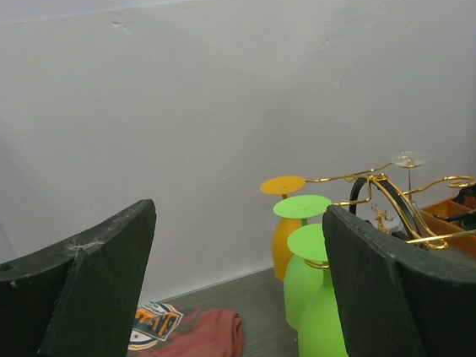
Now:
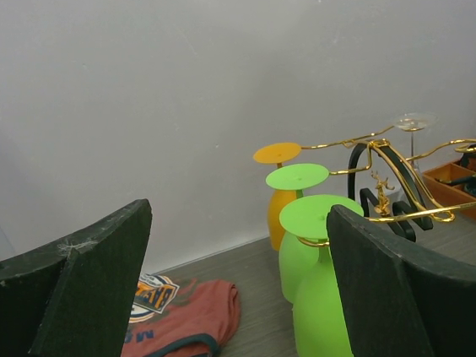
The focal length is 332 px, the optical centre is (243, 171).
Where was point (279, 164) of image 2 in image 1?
[284, 196]
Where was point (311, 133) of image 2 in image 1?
[314, 168]
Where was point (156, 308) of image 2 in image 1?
[159, 336]
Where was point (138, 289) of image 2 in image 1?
[142, 315]
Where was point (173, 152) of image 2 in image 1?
[182, 182]
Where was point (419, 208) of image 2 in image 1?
[415, 236]
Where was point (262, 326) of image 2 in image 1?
[264, 355]
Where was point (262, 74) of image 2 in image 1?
[269, 112]
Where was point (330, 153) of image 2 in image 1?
[332, 187]
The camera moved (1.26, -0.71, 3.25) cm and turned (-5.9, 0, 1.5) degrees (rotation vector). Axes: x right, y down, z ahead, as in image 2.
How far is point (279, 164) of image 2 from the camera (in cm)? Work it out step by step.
Same point in image 1: (284, 196)
Lens distortion: small
Corrected for the turn = (284, 196) rotated by (5.9, 0, -1.5) degrees = (284, 161)
Parallax in x = 284 − 279 = 5 px, too small to triangulate
Depth ≈ 50.4 cm
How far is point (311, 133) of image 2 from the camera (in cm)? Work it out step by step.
Same point in image 1: (314, 168)
Lens distortion: small
Corrected for the turn = (314, 168) rotated by (5.9, 0, -1.5) degrees = (314, 132)
Parallax in x = 314 − 311 = 3 px, too small to triangulate
Depth ≈ 71.6 cm
